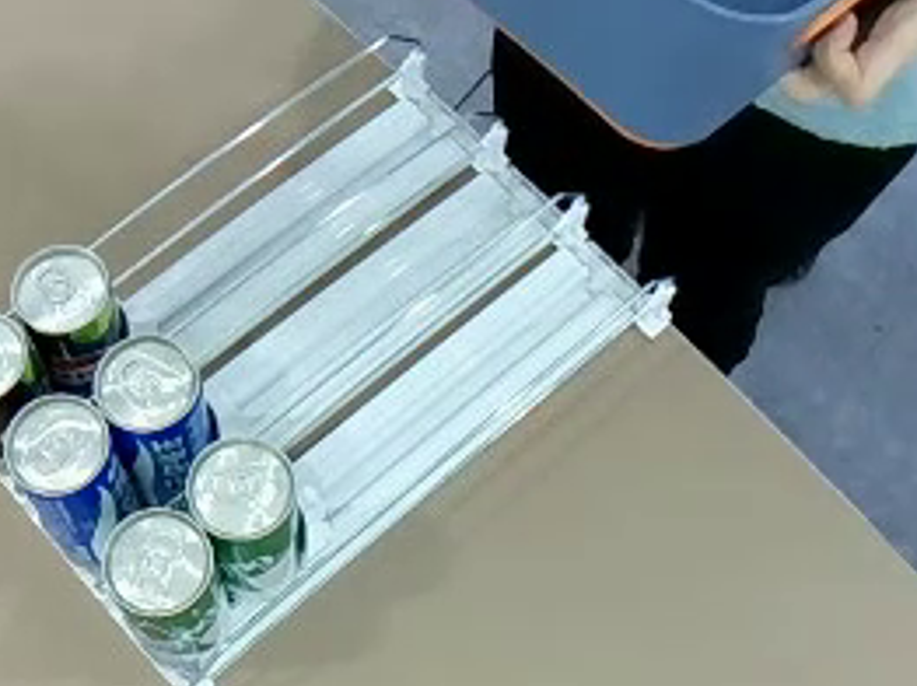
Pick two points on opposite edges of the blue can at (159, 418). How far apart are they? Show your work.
Real span ≈ 4.9 cm
Opposite edges: (112, 438), (206, 399)
Span in the image = √((206 - 112)² + (438 - 399)²) = 102 px
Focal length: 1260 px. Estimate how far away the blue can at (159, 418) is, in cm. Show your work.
Depth = focal length × real span / span in the image = 1260 × 4.9 / 102 = 60.5 cm
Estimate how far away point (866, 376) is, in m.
1.79
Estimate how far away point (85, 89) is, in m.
0.81
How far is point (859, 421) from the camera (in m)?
1.77
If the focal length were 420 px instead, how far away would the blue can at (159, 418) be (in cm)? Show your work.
Depth = focal length × real span / span in the image = 420 × 4.9 / 102 = 20.2 cm
